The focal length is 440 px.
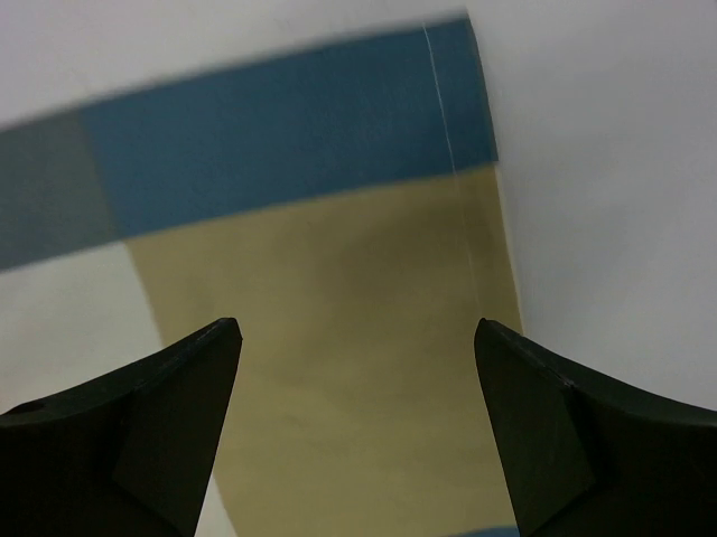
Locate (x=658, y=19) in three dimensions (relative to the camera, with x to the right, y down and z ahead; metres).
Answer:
(0.141, -0.115, 0.203)

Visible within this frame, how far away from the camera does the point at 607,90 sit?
0.683 ft

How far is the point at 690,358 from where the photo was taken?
228mm

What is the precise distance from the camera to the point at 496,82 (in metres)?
0.208

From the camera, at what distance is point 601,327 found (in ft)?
0.742

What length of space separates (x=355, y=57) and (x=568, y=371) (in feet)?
0.562

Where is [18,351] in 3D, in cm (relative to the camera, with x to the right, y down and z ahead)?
(-17.7, 4.5, 22.9)

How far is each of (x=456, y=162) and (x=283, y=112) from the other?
0.087m

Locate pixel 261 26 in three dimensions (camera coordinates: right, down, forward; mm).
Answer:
(-44, -113, 206)

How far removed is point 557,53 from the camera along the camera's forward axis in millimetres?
205

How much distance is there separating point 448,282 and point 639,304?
3.91 inches

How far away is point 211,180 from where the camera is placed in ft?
0.713

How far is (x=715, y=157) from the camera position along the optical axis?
213 millimetres

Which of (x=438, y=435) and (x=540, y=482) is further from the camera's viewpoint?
(x=438, y=435)

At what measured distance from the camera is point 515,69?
207mm

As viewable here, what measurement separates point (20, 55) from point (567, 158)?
268 millimetres

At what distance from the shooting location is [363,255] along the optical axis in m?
0.222

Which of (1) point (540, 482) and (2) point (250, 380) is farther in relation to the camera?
(2) point (250, 380)

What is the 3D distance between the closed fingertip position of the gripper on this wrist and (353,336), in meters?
0.081

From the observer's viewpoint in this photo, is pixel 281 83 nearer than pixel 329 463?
Yes

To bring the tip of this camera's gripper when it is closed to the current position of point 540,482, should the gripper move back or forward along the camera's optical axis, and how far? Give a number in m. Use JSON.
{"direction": "back", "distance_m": 0.053}

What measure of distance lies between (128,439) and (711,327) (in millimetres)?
269

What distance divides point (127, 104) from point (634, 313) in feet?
0.902

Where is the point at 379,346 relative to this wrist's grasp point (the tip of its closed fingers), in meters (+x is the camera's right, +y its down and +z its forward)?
(0.013, 0.020, 0.080)

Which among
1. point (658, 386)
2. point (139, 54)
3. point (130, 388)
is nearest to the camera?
point (130, 388)

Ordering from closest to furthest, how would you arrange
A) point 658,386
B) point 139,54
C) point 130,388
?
point 130,388 → point 139,54 → point 658,386

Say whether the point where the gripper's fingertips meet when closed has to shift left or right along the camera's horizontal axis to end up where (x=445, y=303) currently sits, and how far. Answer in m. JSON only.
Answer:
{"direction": "right", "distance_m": 0.046}
